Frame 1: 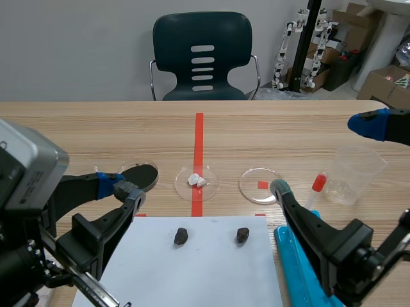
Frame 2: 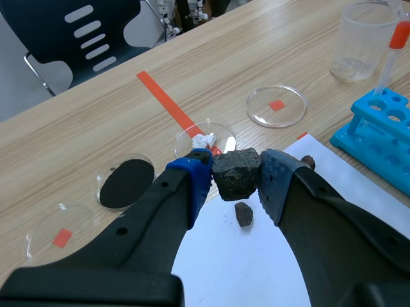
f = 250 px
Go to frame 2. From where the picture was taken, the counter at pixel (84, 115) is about 45.2 centimeters away.
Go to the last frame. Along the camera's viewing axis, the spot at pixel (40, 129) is 44.7 centimeters out.
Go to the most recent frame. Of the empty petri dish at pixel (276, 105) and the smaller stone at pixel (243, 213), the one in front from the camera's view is the smaller stone.
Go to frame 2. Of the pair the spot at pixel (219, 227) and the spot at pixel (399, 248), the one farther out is the spot at pixel (219, 227).
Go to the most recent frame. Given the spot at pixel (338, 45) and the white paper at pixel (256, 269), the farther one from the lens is the spot at pixel (338, 45).
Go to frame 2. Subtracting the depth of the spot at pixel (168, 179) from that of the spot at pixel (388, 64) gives 14.2 centimeters.
